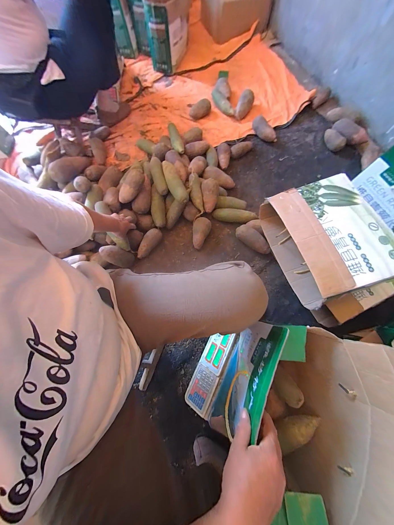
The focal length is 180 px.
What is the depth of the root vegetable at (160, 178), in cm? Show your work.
Opposite edges: (153, 155), (163, 196)
Physical size ~ 18.3 cm
Size in the image = sqrt((163 - 153)**2 + (196 - 155)**2) = 42 px
Distance = focal length * physical size / size in the image = 180 * 18.3 / 42 = 78.4 cm
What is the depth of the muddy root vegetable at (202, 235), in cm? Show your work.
Opposite edges: (208, 219), (194, 247)
Physical size ~ 14.3 cm
Size in the image = sqrt((208 - 194)**2 + (247 - 219)**2) = 31 px
Distance = focal length * physical size / size in the image = 180 * 14.3 / 31 = 83.0 cm
